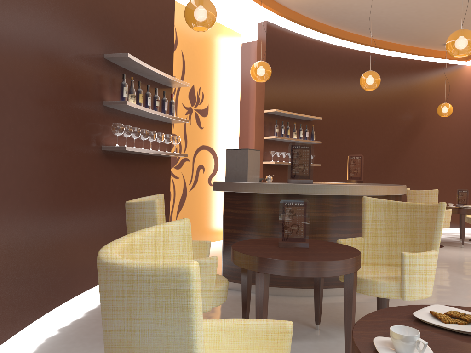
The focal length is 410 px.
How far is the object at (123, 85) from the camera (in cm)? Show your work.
Edges: (124, 73), (123, 101)
Actual size ≈ 27.1 cm
Size in the image = √((124 - 123)² + (101 - 73)²) = 28 px
Distance = focal length × actual size / size in the image = 410 × 27.1 / 28 = 396.8 cm
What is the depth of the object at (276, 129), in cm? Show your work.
Edges: (276, 119), (276, 136)
Actual size ≈ 28.7 cm
Size in the image = 136 - 119 = 17 px
Distance = focal length × actual size / size in the image = 410 × 28.7 / 17 = 692.2 cm
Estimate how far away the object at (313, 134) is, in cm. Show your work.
Edges: (313, 125), (312, 140)
Actual size ≈ 29.3 cm
Size in the image = √((313 - 312)² + (140 - 125)²) = 15 px
Distance = focal length × actual size / size in the image = 410 × 29.3 / 15 = 800.9 cm
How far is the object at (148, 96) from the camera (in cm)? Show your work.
Edges: (148, 84), (148, 108)
Actual size ≈ 26.2 cm
Size in the image = 108 - 84 = 24 px
Distance = focal length × actual size / size in the image = 410 × 26.2 / 24 = 447.6 cm
